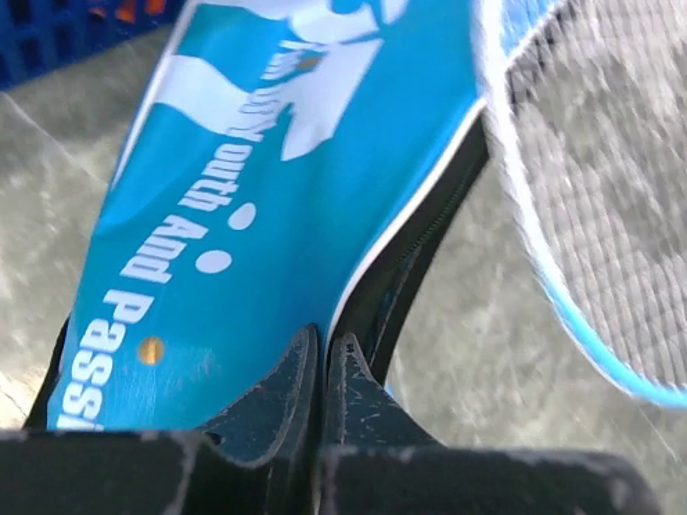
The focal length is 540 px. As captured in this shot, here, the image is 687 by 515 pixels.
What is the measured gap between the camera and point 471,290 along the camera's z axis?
0.331 m

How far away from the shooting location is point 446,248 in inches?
13.03

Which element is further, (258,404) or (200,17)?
(200,17)

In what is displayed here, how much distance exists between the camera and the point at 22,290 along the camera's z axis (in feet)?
0.832

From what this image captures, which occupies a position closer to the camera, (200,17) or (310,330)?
(310,330)

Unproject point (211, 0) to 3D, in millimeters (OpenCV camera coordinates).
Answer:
(-61, -119, 256)

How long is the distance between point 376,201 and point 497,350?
0.656ft

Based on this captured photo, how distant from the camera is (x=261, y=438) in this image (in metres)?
0.076

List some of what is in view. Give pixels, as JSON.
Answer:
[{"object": "teal case", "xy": [244, 177]}]

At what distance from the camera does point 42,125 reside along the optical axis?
0.269 m

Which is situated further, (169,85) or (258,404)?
(169,85)

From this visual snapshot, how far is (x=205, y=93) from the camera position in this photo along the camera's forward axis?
236 mm

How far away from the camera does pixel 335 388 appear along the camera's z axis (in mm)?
100

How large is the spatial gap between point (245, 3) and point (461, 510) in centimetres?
26.6

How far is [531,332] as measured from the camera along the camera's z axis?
340 mm

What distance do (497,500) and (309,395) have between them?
0.224ft

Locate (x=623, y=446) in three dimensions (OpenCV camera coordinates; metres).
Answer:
(0.186, 0.125, 0.349)

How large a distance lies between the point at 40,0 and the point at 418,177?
0.535 feet
